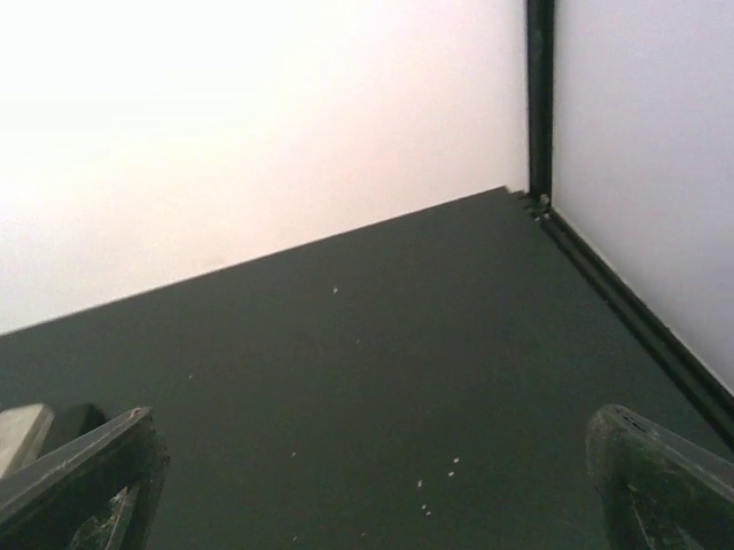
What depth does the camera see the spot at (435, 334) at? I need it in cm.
About 54.2 centimetres.

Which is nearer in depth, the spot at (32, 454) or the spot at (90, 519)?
The spot at (90, 519).

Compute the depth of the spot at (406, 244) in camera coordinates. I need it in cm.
About 69.0 centimetres.

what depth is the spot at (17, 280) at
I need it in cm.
About 73.8 centimetres.

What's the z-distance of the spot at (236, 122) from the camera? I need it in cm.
About 63.2 centimetres.

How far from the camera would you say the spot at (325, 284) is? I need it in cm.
About 66.5 centimetres.

